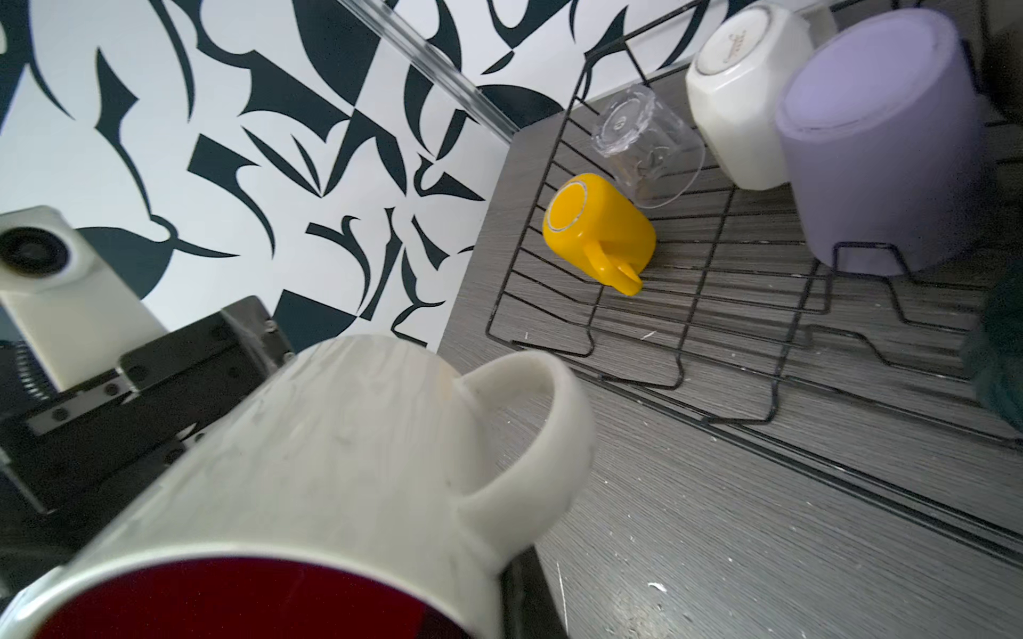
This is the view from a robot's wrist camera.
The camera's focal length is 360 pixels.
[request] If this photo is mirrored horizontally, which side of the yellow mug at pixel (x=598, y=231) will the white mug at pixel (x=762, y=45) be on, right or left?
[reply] Left
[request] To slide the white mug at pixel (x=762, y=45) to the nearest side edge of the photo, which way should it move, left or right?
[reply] Right
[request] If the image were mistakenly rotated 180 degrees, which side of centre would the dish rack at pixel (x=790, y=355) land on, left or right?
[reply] Left
